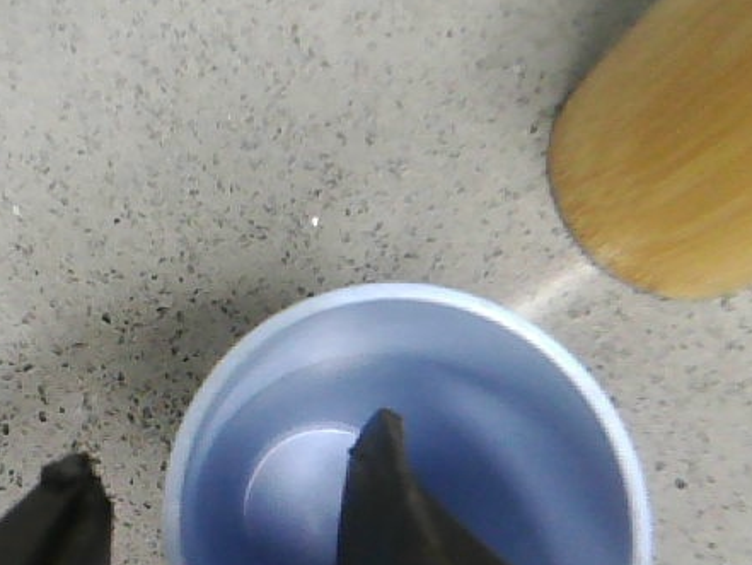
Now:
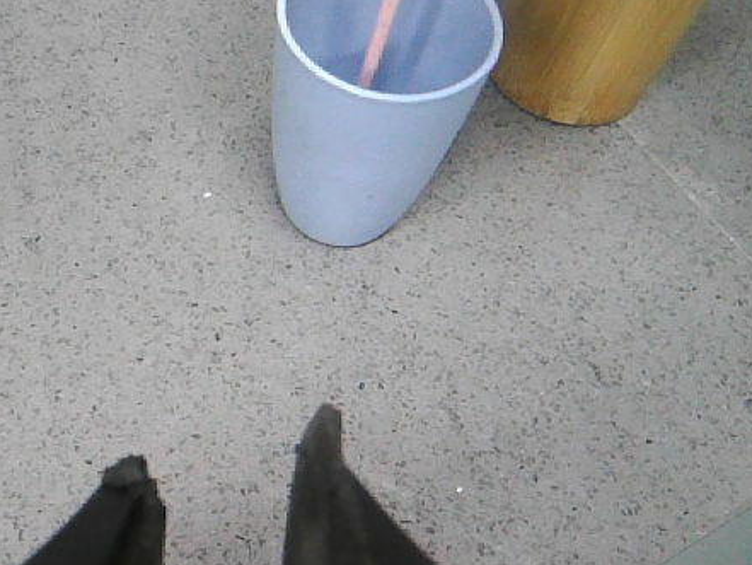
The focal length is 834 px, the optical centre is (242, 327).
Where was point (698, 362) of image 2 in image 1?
out of view
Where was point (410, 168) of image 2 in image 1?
out of view
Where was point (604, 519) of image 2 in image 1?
out of view
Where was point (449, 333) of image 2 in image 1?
out of view
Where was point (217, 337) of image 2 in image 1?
out of view
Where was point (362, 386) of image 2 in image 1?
out of view
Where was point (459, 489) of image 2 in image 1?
out of view
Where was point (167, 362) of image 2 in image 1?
out of view
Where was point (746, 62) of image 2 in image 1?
out of view
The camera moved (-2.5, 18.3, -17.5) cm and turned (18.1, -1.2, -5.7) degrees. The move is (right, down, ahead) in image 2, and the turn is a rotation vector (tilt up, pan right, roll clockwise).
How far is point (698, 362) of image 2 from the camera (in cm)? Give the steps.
Same point in image 1: out of view, so can't triangulate
Depth by eye ≈ 35.4 cm
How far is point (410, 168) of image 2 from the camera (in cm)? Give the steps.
Same point in image 1: out of view, so can't triangulate
Depth by eye ≈ 30.9 cm
